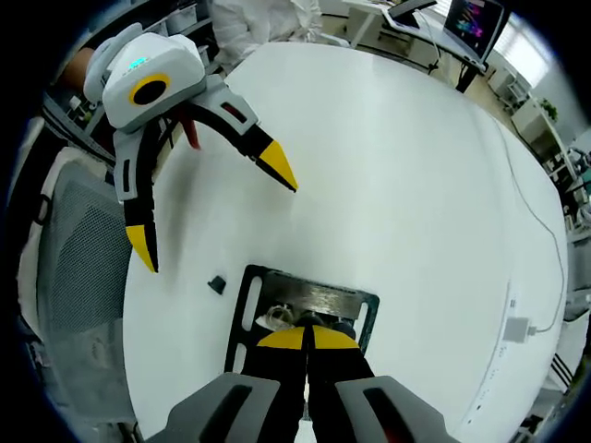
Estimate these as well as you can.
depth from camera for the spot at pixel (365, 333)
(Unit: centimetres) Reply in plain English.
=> I'd say 17.0 centimetres.
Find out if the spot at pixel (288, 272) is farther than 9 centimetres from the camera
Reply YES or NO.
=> YES.
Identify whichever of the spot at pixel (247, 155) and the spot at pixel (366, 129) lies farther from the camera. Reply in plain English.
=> Looks like the spot at pixel (366, 129).
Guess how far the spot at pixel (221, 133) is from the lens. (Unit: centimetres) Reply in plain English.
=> I'd estimate 14.1 centimetres.
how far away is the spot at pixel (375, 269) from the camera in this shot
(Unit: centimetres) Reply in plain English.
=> I'd estimate 18.9 centimetres.
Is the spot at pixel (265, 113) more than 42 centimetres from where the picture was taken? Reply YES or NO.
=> NO.
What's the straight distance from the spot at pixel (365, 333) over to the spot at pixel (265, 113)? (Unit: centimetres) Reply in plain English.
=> About 30.2 centimetres, straight-line.
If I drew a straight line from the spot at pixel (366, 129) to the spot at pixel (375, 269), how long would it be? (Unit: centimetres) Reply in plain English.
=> ~18.2 centimetres
